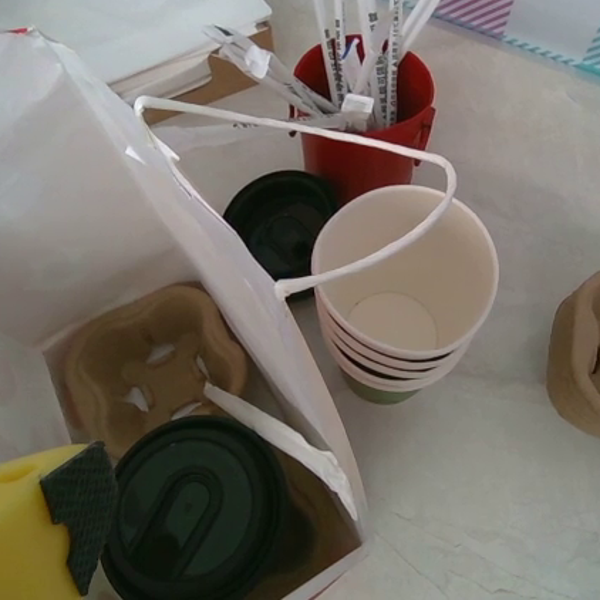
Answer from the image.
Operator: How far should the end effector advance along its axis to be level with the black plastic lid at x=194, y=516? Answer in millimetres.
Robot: approximately 108 millimetres
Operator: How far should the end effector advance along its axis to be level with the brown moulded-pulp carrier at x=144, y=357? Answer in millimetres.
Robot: approximately 260 millimetres
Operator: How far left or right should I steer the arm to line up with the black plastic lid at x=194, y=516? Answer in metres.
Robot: 0.087 metres left
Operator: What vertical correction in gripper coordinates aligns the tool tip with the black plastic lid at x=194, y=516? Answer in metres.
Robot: 0.146 metres down
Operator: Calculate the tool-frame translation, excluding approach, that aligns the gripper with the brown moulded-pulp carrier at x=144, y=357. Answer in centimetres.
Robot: 17.1 centimetres left, 16.7 centimetres down
